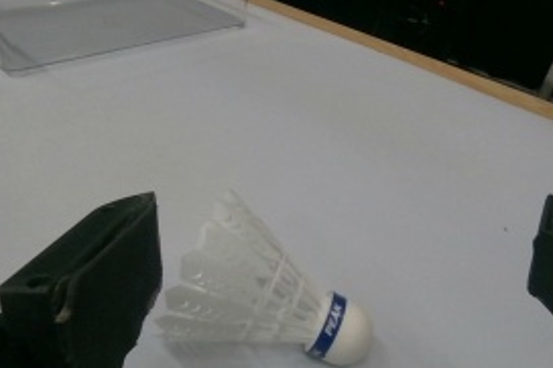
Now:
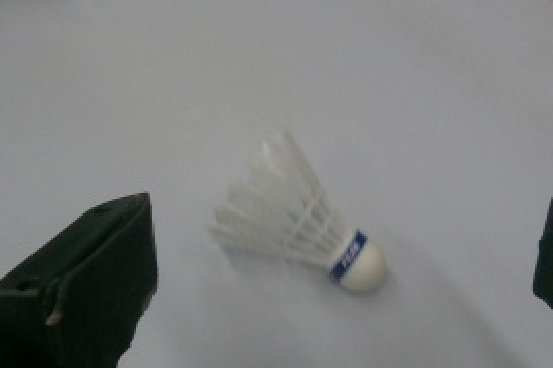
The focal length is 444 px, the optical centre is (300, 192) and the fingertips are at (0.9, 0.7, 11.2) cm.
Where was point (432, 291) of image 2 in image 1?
[421, 349]
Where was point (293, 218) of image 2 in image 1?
[261, 285]
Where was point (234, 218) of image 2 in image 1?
[191, 298]
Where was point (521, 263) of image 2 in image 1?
[491, 307]
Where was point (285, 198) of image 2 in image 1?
[249, 261]
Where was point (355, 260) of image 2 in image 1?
[340, 325]
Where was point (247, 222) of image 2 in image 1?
[206, 300]
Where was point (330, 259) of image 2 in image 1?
[311, 328]
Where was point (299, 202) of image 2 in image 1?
[265, 265]
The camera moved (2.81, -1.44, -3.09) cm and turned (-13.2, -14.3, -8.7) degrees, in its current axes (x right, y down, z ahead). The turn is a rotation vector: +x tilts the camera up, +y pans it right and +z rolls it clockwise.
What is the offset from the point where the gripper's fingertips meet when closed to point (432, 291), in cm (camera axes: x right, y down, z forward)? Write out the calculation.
In image 1: (421, 349)
Lens distortion: small
With the camera's turn undone = (421, 349) rotated by (13.2, 14.3, 8.7) degrees = (520, 276)
Shift in x = 520 - 432 = 88 px
Pixels from centre = 520 - 300 = 220 px
Depth = (focal length × move right - pixels from centre × move ahead) / shift = (444 × 2.81 - 220 × (-3.09)) / 88 = (1247.64 - (-679.8)) / 88 = 1927.44 / 88 = 21.9 cm
Right of the camera = (x - centre x) × depth / focal length = (432 - 300) × 21.9 / 444 = 6.5 cm
Down from the camera = (y - centre y) × depth / focal length = (291 - 192) × 21.9 / 444 = 4.9 cm
From the fingertips = (right, down, depth) - fingertips = (6.5, 4.9, 21.9) - (0.9, 0.7, 11.2) = (5.6, 4.2, 10.7) cm
Between the fingers? no
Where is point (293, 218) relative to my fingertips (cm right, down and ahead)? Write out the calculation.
In image 1: (261, 285)
Lens distortion: small
With the camera's turn undone = (261, 285) rotated by (13.2, 14.3, 8.7) degrees = (367, 183)
Shift in x = 367 - 293 = 74 px
Pixels from centre = 367 - 300 = 67 px
Depth = (focal length × move right - pixels from centre × move ahead) / shift = (444 × 2.81 - 67 × (-3.09)) / 74 = (1247.64 - (-207.03)) / 74 = 1454.67 / 74 = 19.7 cm
Right of the camera = (x - centre x) × depth / focal length = (293 - 300) × 19.7 / 444 = -0.3 cm
Down from the camera = (y - centre y) × depth / focal length = (218 - 192) × 19.7 / 444 = 1.2 cm
From the fingertips = (right, down, depth) - fingertips = (-0.3, 1.2, 19.7) - (0.9, 0.7, 11.2) = (-1.2, 0.5, 8.5) cm
Between the fingers? no
